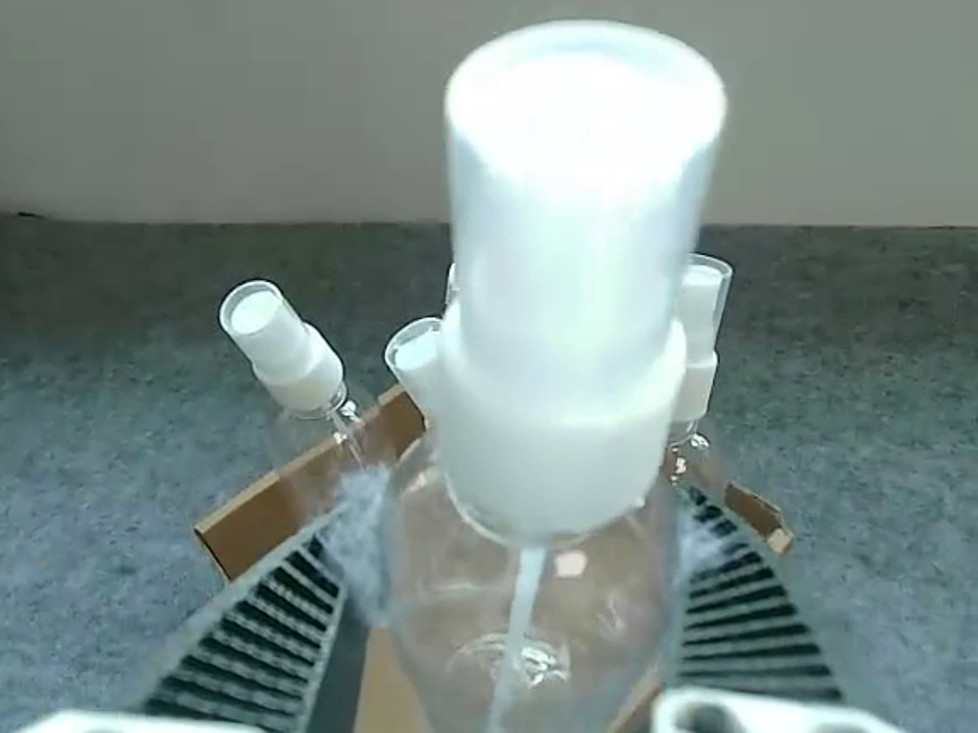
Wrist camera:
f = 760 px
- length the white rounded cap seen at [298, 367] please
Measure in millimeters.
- 45 millimeters
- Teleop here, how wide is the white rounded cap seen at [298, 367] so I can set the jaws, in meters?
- 0.020 meters
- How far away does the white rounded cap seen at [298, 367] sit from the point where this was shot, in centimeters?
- 21.7 centimeters
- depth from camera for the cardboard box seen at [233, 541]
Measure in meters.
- 0.293 meters
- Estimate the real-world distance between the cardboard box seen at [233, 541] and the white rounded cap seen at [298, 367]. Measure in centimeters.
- 10.8 centimeters
